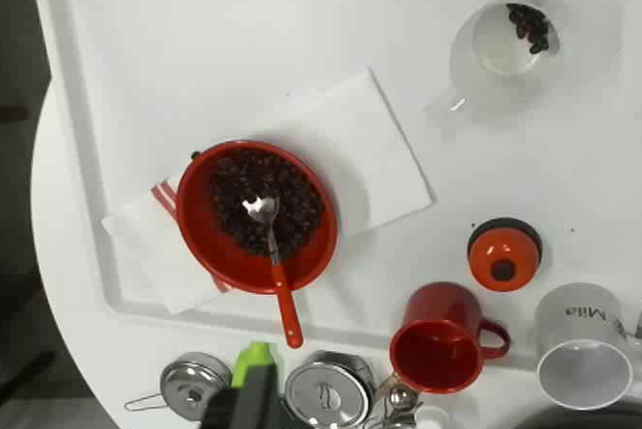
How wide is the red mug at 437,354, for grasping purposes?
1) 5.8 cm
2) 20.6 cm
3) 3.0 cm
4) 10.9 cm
4)
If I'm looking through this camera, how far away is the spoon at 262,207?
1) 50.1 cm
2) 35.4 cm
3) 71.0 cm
3)
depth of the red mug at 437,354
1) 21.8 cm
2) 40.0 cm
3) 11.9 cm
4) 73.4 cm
4)
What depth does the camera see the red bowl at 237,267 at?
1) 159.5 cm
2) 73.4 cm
2)
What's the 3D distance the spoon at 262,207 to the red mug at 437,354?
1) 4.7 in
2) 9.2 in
2)
